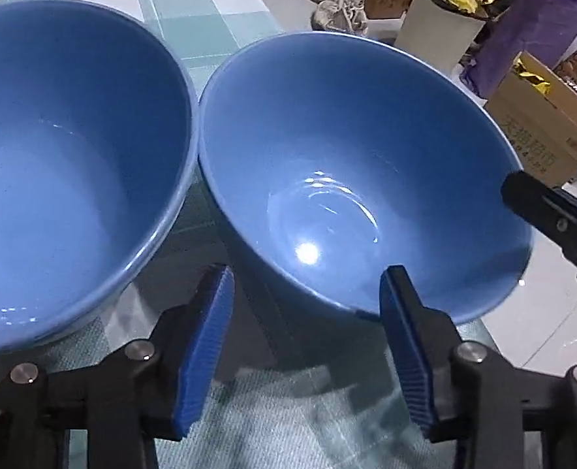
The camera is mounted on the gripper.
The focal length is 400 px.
Q: Does the spot at pixel 308,12 appear closer to the camera than the spot at pixel 98,396 in this picture? Return a boolean.
A: False
Q: Does the spot at pixel 113,49 appear closer to the camera than the spot at pixel 185,286 in this picture? Return a boolean.
A: True
Q: Does the spot at pixel 30,394 appear closer to the camera than the spot at pixel 62,295 in this picture? Return a boolean.
A: True
Q: Now find how far the spot at pixel 30,394 is from the spot at pixel 113,49. Reply in plain English.
A: The distance of the spot at pixel 113,49 from the spot at pixel 30,394 is about 198mm.
